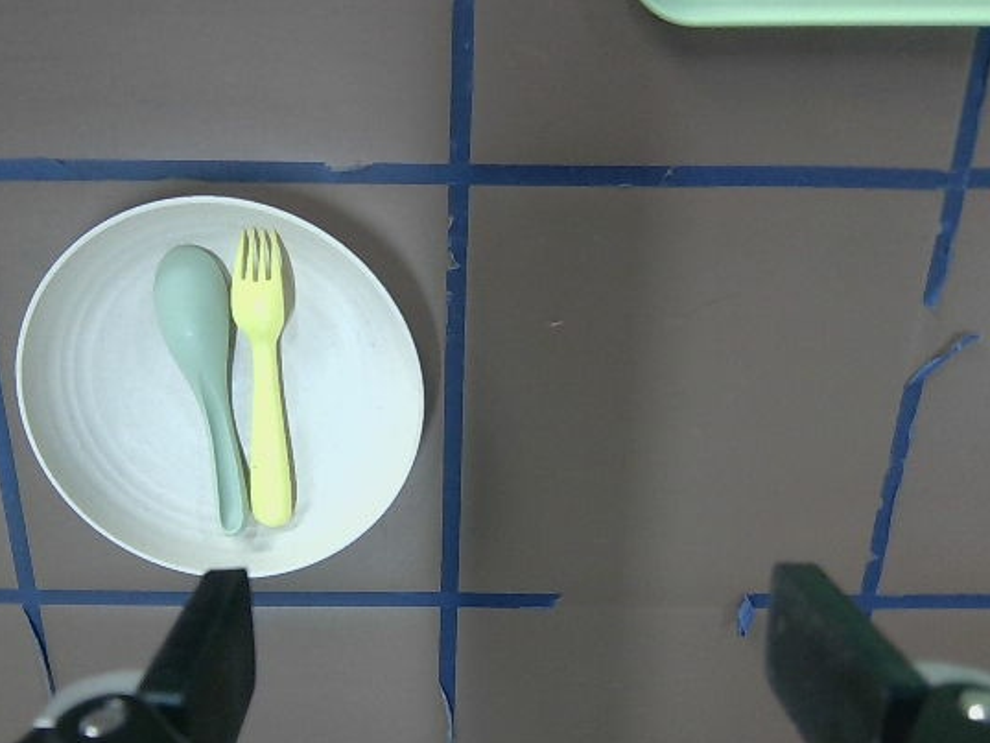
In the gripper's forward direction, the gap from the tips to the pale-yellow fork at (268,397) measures 27.0 cm.
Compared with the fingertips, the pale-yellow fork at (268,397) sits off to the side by 10.7 cm to the left.
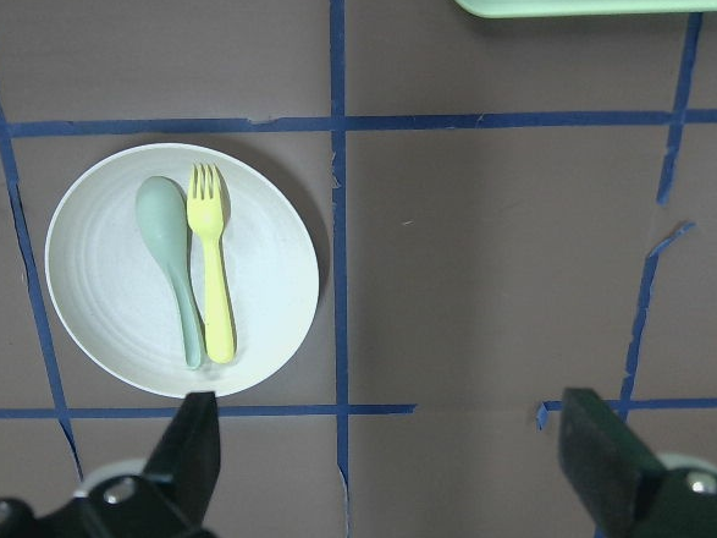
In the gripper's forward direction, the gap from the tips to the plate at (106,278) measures 26.9 cm.
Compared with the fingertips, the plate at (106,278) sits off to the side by 20.0 cm to the left.
